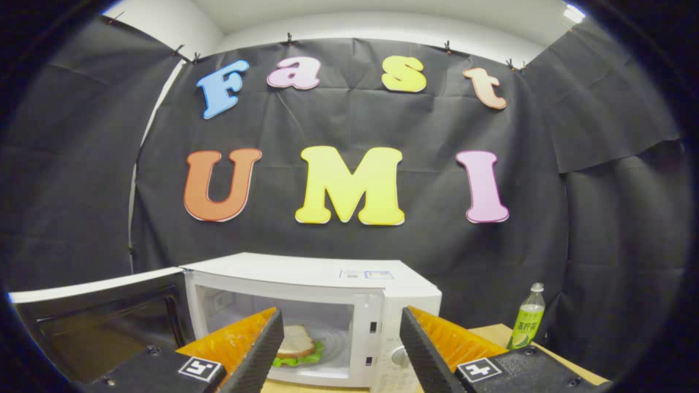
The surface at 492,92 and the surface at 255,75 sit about 107.8 cm from each other.
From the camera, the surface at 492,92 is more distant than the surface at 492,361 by 78.6 cm.
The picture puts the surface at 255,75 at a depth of 86.7 cm.
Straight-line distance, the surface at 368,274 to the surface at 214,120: 89.0 cm.
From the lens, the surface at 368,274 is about 41.2 cm away.
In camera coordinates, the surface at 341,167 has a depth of 79.0 cm.
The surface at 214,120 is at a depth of 81.0 cm.
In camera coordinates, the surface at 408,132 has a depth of 82.8 cm.
